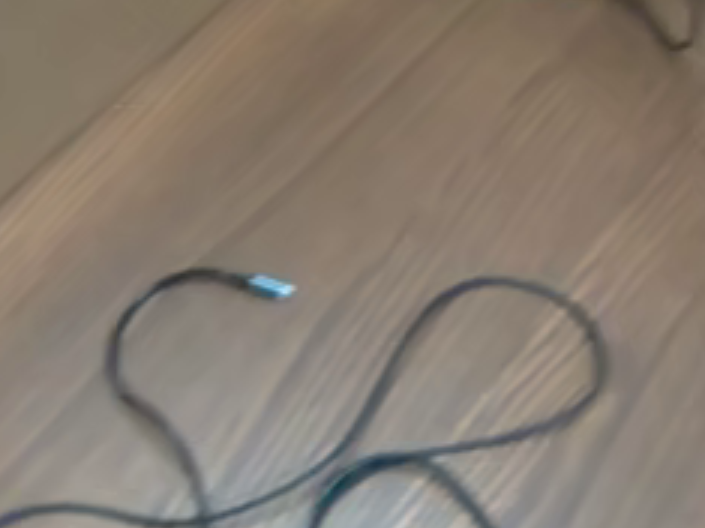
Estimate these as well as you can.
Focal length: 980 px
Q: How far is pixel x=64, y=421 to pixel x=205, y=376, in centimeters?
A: 9.6
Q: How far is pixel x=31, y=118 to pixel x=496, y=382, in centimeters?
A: 38.5
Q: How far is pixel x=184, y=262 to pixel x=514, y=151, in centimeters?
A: 25.9
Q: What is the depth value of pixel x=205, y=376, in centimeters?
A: 64.4
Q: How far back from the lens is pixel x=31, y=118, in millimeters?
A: 714
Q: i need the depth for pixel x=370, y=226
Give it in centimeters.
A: 70.8
